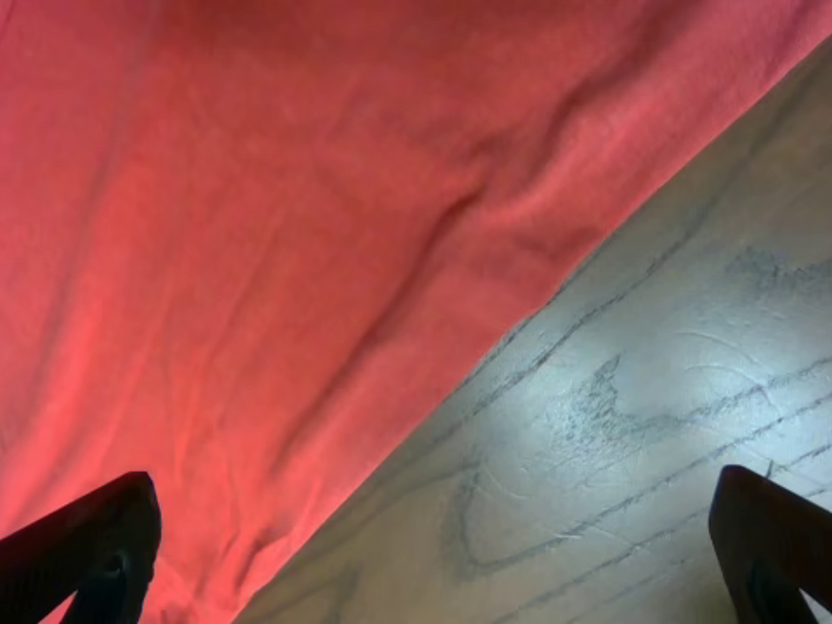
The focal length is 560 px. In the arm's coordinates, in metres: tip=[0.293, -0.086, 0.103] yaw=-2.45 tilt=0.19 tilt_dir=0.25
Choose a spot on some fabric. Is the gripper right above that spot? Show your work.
Fabric: pixel (240, 201)
Spot straight below the gripper: (486, 298)
Offset right in the picture: about -0.092 m
Offset up in the picture: about 0.032 m
Picture right, in the arm's axes = (cos(yaw), sin(yaw)) = (cos(-2.45), sin(-2.45)) = (-0.770, -0.638)
Picture up, in the arm's axes = (-sin(yaw), cos(yaw)) = (0.638, -0.770)
Move = offset right * picture right + offset up * picture up = -0.092 * (-0.770, -0.638) + 0.032 * (0.638, -0.770) = (0.091, 0.034) m
New position = tip + move = (0.293, -0.086) + (0.091, 0.034) = (0.384, -0.052) m
Length of the move = sqrt(0.091^2 + 0.034^2) = 0.097 m
Lined up (within 0.02 m)? 0.097 >= 0.02, so no
